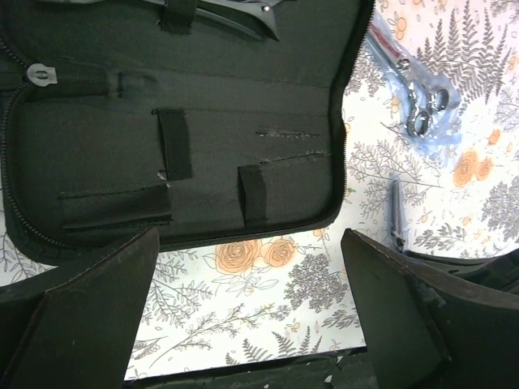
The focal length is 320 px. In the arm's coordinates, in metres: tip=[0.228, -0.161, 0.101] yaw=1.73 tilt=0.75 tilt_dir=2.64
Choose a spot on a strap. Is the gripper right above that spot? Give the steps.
Strap: at (253, 185)
Where the gripper would land: (198, 195)
Gap right in the picture: about 0.042 m
Gap up in the picture: about 0.001 m
Picture right, in the arm's axes = (cos(yaw), sin(yaw)) = (cos(1.73), sin(1.73)) = (-0.159, 0.987)
Picture up, in the arm's axes = (-sin(yaw), cos(yaw)) = (-0.987, -0.159)
Move = gap right * picture right + gap up * picture up = 0.042 * (-0.159, 0.987) + 0.001 * (-0.987, -0.159) = (-0.008, 0.041) m
New position = tip + move = (0.228, -0.161) + (-0.008, 0.041) = (0.220, -0.120) m
Distance to move = sqrt((-0.008)^2 + 0.041^2) = 0.042 m
Lined up (within 0.02 m)? 0.042 >= 0.02, so no
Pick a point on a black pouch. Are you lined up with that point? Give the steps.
Black pouch: at (181, 117)
Where the gripper would land: (198, 195)
Gap right in the picture: about -0.005 m
Gap up in the picture: about 0.050 m
Picture right, in the arm's axes = (cos(yaw), sin(yaw)) = (cos(1.73), sin(1.73)) = (-0.159, 0.987)
Picture up, in the arm's axes = (-sin(yaw), cos(yaw)) = (-0.987, -0.159)
Move = gap right * picture right + gap up * picture up = -0.005 * (-0.159, 0.987) + 0.050 * (-0.987, -0.159) = (-0.049, -0.013) m
New position = tip + move = (0.228, -0.161) + (-0.049, -0.013) = (0.179, -0.174) m
Distance to move = sqrt((-0.049)^2 + (-0.013)^2) = 0.051 m
Lined up (within 0.02 m)? 0.051 >= 0.02, so no
